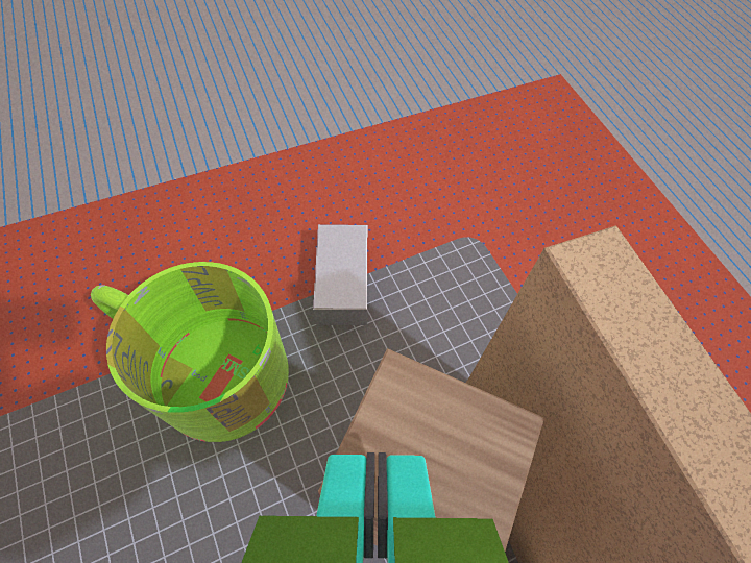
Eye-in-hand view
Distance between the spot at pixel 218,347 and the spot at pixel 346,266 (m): 0.100
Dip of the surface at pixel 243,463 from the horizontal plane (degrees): 0
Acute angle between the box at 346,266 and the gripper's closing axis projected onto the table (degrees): 89
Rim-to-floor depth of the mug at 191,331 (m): 0.070
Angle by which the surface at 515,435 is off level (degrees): 0
